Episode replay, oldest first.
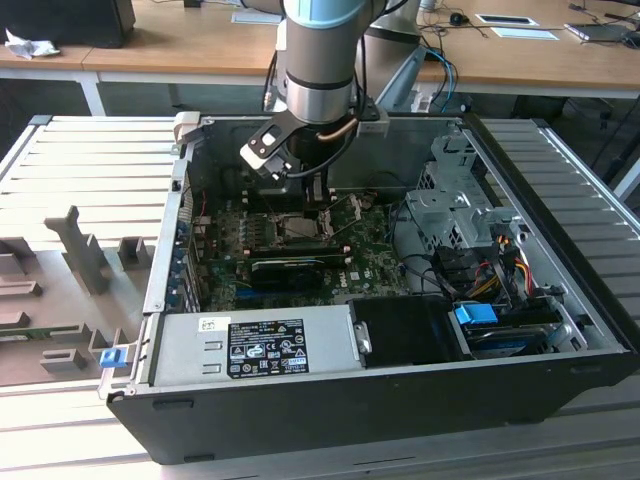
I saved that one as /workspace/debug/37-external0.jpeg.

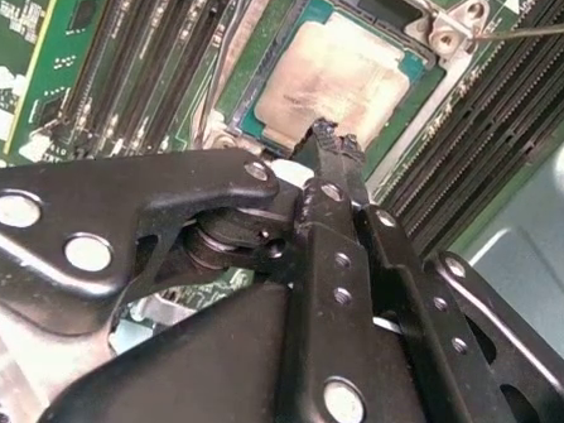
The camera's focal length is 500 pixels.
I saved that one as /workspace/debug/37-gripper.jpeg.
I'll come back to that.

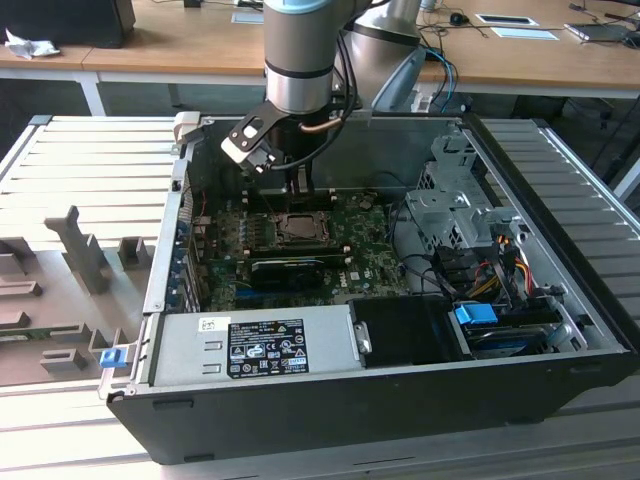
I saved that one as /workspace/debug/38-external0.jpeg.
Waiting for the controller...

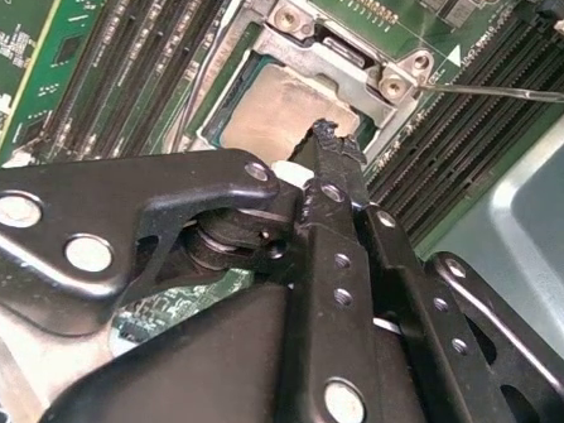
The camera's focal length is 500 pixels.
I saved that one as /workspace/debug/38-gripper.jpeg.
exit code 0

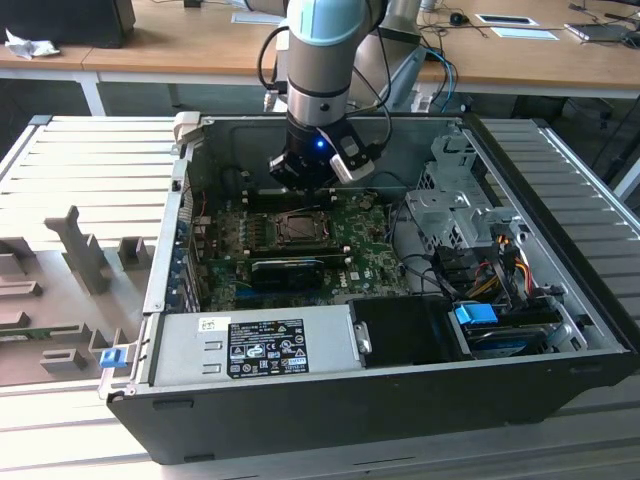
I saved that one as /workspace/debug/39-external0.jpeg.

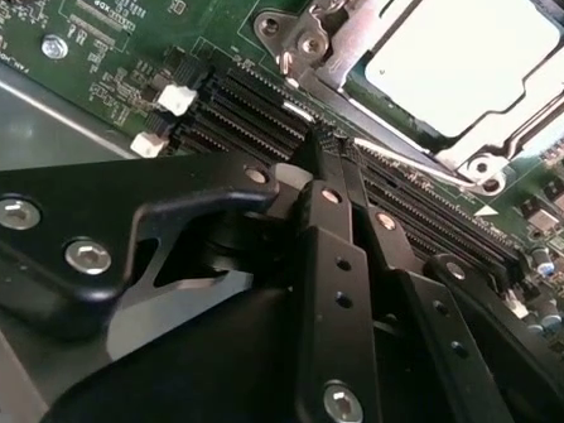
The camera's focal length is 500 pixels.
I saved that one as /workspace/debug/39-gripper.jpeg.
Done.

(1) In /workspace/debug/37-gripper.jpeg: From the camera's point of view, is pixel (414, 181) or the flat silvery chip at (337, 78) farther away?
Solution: pixel (414, 181)
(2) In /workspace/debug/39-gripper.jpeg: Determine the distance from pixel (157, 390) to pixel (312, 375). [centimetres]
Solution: about 2.0 centimeters
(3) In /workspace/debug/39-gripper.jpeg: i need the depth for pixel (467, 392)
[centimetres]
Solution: about 7.4 centimeters
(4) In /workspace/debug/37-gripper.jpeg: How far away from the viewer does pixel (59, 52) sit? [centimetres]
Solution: about 14.3 centimeters
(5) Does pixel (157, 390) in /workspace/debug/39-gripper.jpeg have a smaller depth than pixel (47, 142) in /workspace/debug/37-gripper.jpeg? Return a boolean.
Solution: true
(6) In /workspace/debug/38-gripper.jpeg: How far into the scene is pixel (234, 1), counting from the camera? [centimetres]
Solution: about 16.7 centimeters
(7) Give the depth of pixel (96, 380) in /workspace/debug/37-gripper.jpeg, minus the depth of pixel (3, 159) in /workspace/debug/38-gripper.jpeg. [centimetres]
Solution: -10.9 centimeters
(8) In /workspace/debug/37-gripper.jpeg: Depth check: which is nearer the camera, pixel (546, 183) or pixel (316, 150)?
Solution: pixel (316, 150)
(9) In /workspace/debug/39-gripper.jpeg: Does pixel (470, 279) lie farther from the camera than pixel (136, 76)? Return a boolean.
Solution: false
